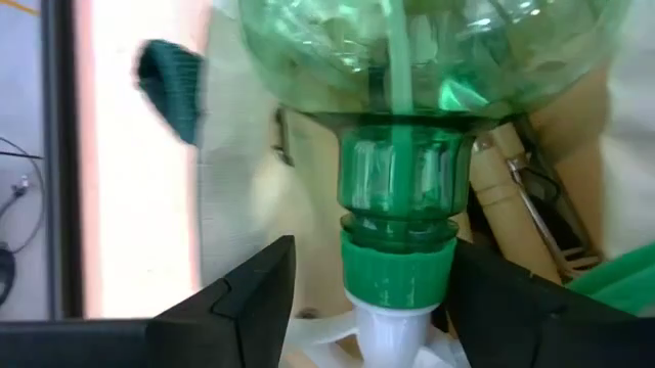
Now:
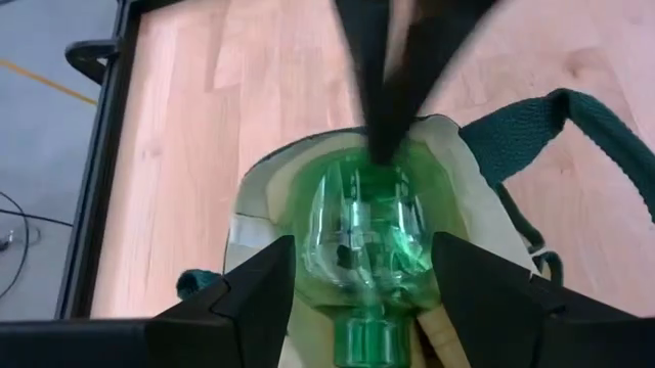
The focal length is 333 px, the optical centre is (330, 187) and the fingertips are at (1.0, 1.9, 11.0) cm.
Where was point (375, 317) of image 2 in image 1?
[408, 138]
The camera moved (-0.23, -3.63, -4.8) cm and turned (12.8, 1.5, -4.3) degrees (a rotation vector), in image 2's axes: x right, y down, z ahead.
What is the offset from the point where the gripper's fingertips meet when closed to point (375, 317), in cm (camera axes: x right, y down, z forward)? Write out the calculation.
In image 1: (408, 138)
Lens distortion: small
Without the rotation = (408, 138) rotated by (-12.8, -1.5, 4.3) degrees = (399, 218)
Parallax in y = 218 − 317 = -99 px
Pixels from centre = 218 − 187 = 31 px
Depth = (focal length × move down − pixels from centre × move ahead) ÷ parallax = (333 × (-3.63) − 31 × (-4.8)) ÷ (-99) = (-1208.79 − (-148.8)) ÷ (-99) = -1059.99 ÷ (-99) = 10.7 cm
Right of the camera = (x − centre x) × depth ÷ focal length = (375 − 330) × 10.7 ÷ 333 = 1.4 cm
Down from the camera = (y − centre y) × depth ÷ focal length = (317 − 187) × 10.7 ÷ 333 = 4.2 cm
From the fingertips = (right, down, depth) − fingertips = (1.4, 4.2, 10.7) − (1.0, 1.9, 11.0) = (0.4, 2.3, -0.3) cm
If I closed now, would that point be between the fingertips? no
